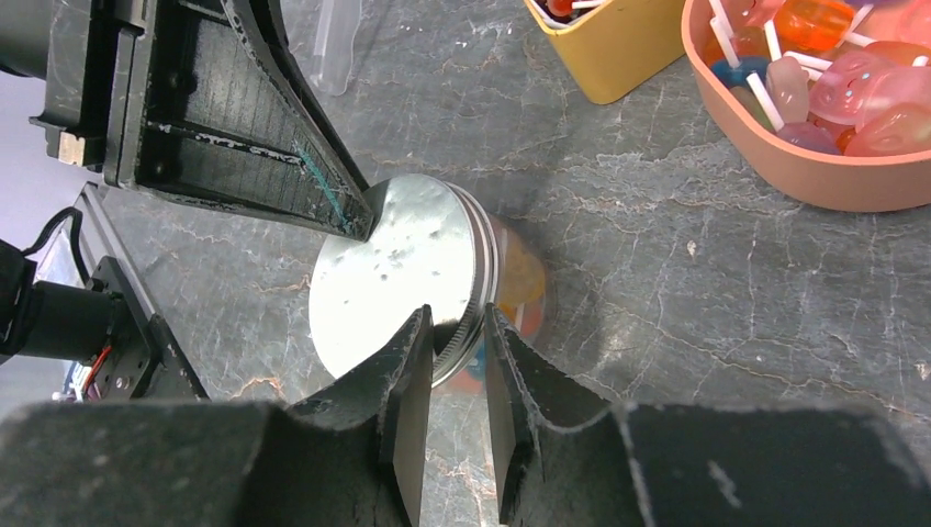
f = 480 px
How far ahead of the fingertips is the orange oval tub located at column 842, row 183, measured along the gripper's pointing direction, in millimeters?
19 mm
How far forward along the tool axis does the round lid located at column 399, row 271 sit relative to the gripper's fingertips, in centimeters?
2.4 cm
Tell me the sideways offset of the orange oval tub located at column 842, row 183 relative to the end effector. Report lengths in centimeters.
Right 10.8 cm
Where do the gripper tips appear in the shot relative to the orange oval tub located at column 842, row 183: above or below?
Below
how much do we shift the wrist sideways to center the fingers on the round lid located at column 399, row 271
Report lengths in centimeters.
Left 2.1 cm
